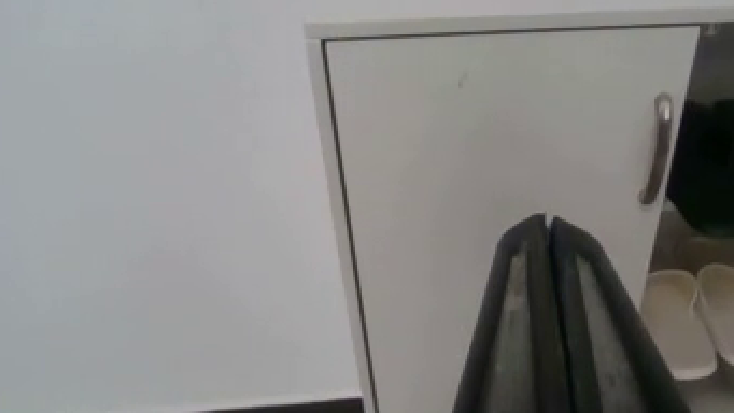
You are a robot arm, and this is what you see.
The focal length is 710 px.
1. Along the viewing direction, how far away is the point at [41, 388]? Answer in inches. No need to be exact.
36 inches.
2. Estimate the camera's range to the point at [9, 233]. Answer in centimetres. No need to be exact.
Estimated at 79 centimetres.
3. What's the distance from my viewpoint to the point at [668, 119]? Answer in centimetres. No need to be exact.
I'd estimate 42 centimetres.
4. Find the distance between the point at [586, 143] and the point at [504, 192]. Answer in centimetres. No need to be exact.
Around 6 centimetres, point to point.
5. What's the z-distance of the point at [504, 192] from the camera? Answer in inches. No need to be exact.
Looks like 18 inches.
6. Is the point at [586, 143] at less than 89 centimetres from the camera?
Yes
